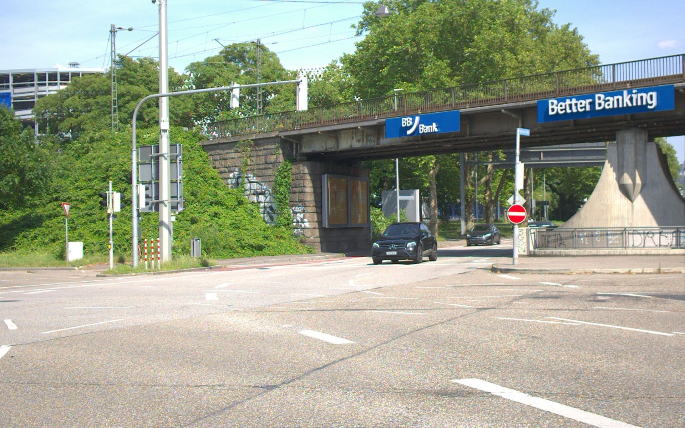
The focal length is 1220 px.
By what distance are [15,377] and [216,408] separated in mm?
2700

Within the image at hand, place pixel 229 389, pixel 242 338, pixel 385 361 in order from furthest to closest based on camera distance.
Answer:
1. pixel 242 338
2. pixel 385 361
3. pixel 229 389

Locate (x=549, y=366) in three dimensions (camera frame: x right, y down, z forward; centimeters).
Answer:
(181, 135, 1060)

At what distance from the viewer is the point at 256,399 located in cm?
908

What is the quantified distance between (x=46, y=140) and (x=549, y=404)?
2273 inches

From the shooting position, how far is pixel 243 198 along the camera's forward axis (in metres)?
65.3

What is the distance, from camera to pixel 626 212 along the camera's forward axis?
46757 mm

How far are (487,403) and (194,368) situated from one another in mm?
3118

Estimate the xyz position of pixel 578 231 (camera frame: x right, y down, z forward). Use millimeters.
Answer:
(8568, 771, 43920)

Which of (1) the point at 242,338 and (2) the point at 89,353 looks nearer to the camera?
(2) the point at 89,353

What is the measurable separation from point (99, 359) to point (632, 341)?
5.31 m

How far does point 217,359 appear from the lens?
1140 cm

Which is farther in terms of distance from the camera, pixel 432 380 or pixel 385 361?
pixel 385 361

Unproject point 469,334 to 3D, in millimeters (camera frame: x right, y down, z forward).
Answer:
(1381, 1318, 13027)

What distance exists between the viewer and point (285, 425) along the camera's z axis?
7869mm

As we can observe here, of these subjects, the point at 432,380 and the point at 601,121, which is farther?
the point at 601,121

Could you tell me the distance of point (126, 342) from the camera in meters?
13.4

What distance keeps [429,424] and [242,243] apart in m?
51.6

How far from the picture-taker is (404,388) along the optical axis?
9.36 meters

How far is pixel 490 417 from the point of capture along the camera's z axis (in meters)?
8.05

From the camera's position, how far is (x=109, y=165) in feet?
226

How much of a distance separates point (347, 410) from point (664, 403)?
86.7 inches

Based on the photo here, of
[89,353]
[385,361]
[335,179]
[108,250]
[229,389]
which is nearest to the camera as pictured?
[229,389]
